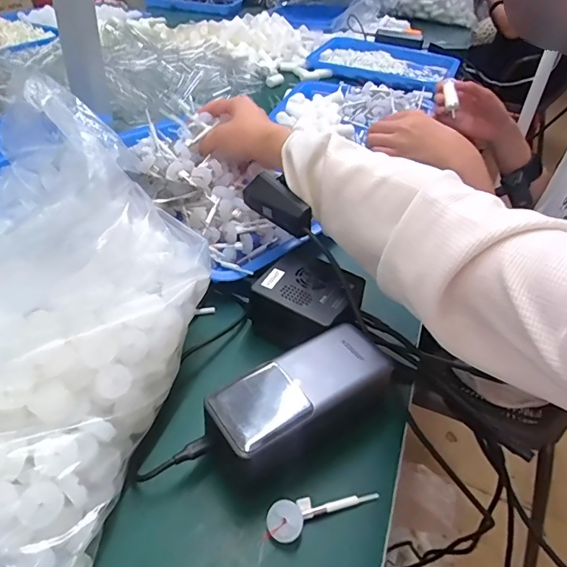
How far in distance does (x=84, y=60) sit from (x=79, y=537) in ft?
1.592

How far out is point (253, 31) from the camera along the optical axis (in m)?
1.040

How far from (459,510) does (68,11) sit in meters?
0.895

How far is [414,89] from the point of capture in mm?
956

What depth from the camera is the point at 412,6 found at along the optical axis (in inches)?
63.22

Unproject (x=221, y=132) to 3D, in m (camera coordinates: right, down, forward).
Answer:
(-0.066, -0.159, 0.470)

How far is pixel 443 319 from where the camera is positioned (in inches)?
11.35

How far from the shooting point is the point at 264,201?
41.1cm

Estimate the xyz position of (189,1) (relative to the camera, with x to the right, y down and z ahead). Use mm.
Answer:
(-322, -968, 1500)

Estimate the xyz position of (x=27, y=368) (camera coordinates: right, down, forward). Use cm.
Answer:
(-14.7, 4.8, 26.1)

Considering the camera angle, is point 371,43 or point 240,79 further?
point 371,43

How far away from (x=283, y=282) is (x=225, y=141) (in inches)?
7.37

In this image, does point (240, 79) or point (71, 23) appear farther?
point (240, 79)

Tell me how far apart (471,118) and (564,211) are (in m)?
0.232

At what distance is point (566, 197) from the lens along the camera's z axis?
23.96 inches

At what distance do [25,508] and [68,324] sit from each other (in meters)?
0.102

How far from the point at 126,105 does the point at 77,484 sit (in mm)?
625

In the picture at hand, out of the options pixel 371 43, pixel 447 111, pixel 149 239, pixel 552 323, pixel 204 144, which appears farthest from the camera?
pixel 371 43

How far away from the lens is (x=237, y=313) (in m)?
0.429

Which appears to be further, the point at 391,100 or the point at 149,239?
the point at 391,100

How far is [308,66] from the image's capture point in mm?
1018

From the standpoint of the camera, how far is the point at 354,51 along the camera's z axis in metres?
1.127

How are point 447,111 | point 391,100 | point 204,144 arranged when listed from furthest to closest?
point 391,100 > point 447,111 > point 204,144
